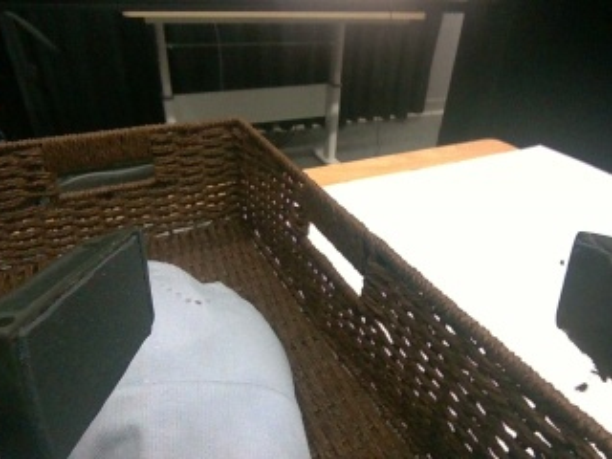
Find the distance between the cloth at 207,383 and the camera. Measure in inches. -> 8.0
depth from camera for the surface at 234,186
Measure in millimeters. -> 438
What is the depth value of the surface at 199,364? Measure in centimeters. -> 20.9
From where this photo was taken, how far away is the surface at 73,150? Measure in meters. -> 0.350
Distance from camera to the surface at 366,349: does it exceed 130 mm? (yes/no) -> yes
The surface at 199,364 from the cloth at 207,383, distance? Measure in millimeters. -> 11
